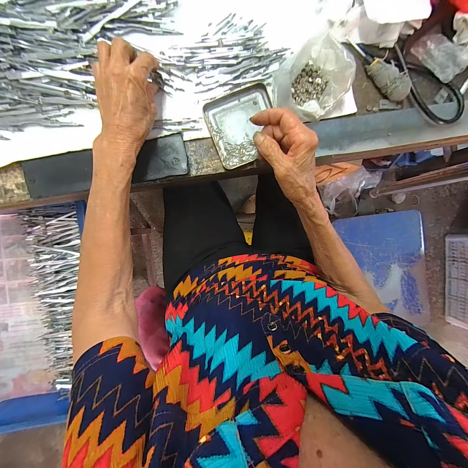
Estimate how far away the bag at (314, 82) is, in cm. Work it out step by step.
Edges: (314, 35), (314, 121)
Actual size ≈ 11.7 cm
Apparent size = 121 − 35 = 86 px
Focal length ≈ 210 px
Distance = focal length × actual size / apparent size = 210 × 11.7 / 86 = 28.6 cm
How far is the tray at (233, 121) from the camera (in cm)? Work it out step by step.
Edges: (230, 92), (256, 159)
Actual size ≈ 10.4 cm
Apparent size = √((256 − 230)² + (159 − 92)²) = 72 px
Distance = focal length × actual size / apparent size = 210 × 10.4 / 72 = 30.3 cm
